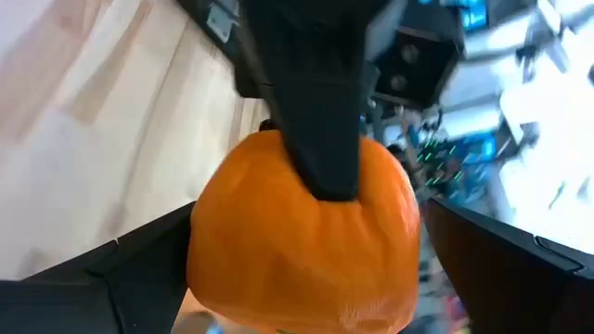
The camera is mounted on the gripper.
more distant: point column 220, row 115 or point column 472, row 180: point column 472, row 180
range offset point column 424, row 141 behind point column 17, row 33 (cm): 345
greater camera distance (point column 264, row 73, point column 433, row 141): point column 433, row 141
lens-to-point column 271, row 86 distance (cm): 8
